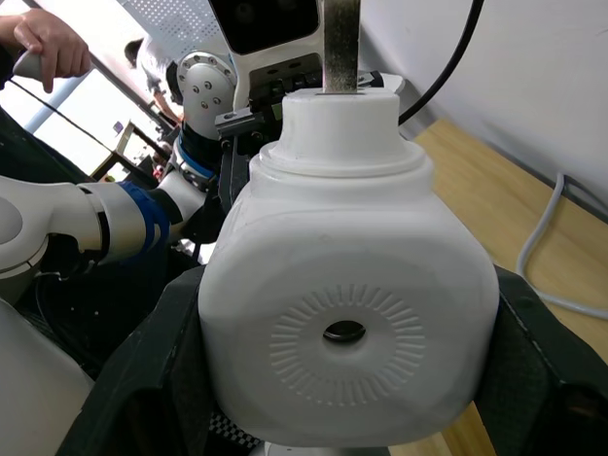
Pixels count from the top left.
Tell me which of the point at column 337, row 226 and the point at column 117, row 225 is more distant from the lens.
point at column 117, row 225

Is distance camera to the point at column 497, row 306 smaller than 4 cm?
No.

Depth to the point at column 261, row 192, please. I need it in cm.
7.5

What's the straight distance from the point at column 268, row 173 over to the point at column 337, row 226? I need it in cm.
1.8

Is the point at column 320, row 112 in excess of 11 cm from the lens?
No.

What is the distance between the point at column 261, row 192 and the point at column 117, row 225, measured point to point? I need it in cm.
26.5

